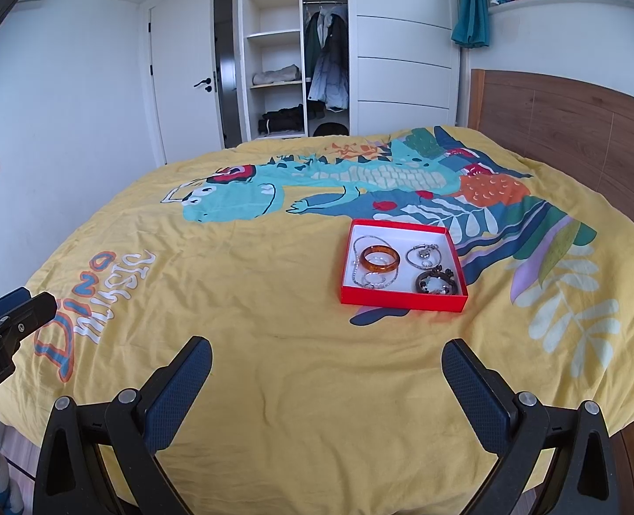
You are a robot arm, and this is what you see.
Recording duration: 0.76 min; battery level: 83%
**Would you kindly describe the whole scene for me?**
A bed with a bright patterned cover fills most of the view, and an open box of bracelets and other jewellery sits on it. Behind the bed are a white door and a white wardrobe with some clothes hanging inside. Black gripper parts are visible along the lower and left edges.

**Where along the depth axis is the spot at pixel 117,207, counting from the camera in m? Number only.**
0.867

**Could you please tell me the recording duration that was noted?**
The recording duration was 0.76 min.

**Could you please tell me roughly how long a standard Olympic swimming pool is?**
50 metres

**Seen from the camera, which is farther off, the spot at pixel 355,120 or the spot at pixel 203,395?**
spot at pixel 355,120

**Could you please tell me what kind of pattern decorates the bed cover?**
It has a colourful cartoon dinosaur design with leaves and some lettering.

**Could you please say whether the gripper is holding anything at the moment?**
No, the open gripper jaws at the bottom of the view are not holding anything.

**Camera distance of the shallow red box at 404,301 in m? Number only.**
0.393

